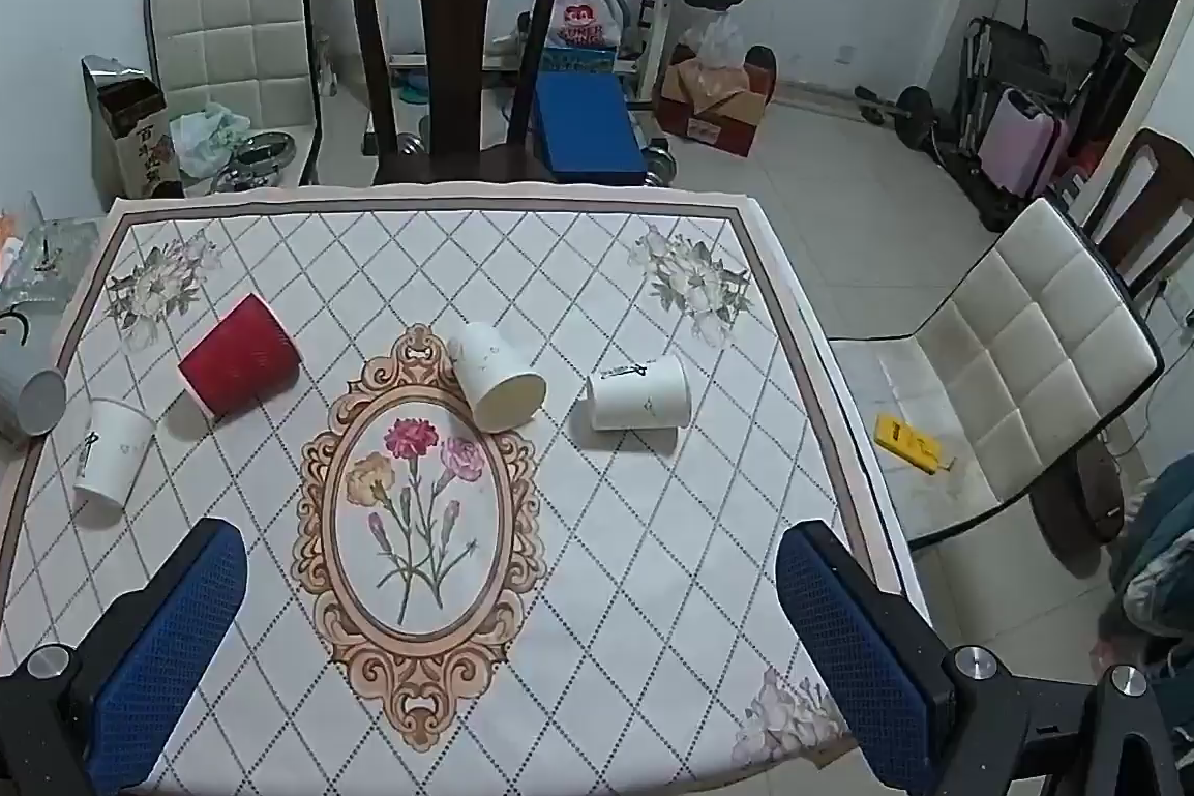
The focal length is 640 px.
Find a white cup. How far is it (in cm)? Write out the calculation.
Position in the image: (501, 383)
Opposite edges: (449, 339), (529, 421)
Size in pixels = sqrt((529 - 449)^2 + (421 - 339)^2) = 115 px
Real size: about 10.7 cm
Depth = focal length * real size / size in pixels = 640 * 10.7 / 115 = 59.5 cm
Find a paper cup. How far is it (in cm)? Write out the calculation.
Position in the image: (638, 392)
Opposite edges: (587, 399), (689, 390)
Size in pixels = sqrt((689 - 587)^2 + (399 - 390)^2) = 102 px
Real size: about 9.4 cm
Depth = focal length * real size / size in pixels = 640 * 9.4 / 102 = 59.0 cm
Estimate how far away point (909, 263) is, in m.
1.951
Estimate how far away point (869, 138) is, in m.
2.512
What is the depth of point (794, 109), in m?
2.578
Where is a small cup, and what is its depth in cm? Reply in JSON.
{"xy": [11, 379], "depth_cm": 50.2}
